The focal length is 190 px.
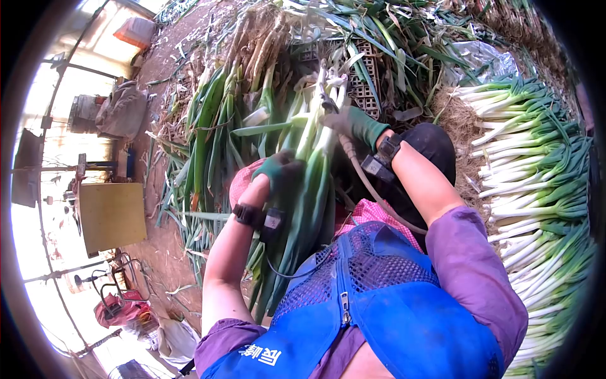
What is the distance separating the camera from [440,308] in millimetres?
145

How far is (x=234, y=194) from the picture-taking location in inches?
18.44

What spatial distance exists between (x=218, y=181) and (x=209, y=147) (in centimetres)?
13.5

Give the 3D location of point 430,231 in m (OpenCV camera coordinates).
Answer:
(0.202, 0.060, 0.266)

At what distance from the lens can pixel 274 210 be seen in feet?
1.194

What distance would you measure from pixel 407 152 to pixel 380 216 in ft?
0.606

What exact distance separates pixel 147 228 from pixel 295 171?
5.770 feet

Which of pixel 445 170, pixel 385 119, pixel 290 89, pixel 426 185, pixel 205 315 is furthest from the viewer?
pixel 385 119

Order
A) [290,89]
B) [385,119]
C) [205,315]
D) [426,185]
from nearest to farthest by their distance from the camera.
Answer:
1. [205,315]
2. [426,185]
3. [290,89]
4. [385,119]

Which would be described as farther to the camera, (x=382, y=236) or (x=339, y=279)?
(x=382, y=236)

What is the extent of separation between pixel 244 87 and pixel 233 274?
0.557 metres

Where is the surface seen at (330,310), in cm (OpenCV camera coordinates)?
(2.8, 14.1, 20.5)

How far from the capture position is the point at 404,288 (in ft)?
0.661

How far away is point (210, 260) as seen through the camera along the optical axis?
1.030ft

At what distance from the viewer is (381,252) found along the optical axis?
0.892 feet

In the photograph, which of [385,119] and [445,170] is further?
[385,119]

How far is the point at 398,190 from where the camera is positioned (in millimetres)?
367

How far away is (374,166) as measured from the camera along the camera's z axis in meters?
0.361

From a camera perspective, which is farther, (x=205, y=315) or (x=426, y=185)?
(x=426, y=185)

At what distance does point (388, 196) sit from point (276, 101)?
466 millimetres

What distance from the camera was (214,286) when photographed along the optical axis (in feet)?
0.929

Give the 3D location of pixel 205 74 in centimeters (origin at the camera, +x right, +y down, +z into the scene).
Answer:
(-34.3, -40.4, 49.8)

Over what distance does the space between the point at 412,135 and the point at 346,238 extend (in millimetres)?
286
